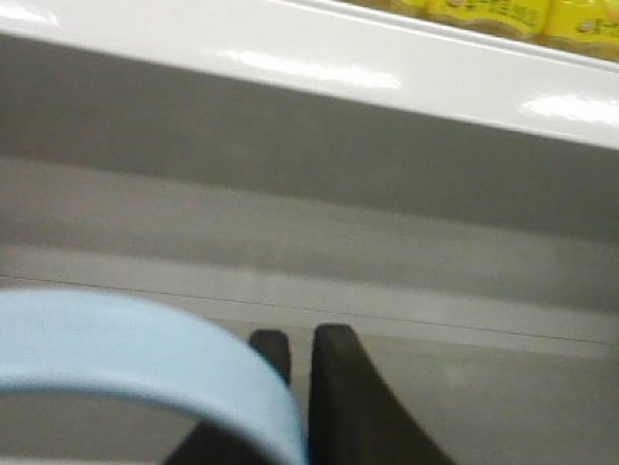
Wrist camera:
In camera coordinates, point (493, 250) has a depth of 71.7 centimeters.
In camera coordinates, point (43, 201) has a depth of 61.4 centimeters.
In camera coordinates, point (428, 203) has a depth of 68.2 centimeters.
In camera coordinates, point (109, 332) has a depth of 8.7 centimeters.
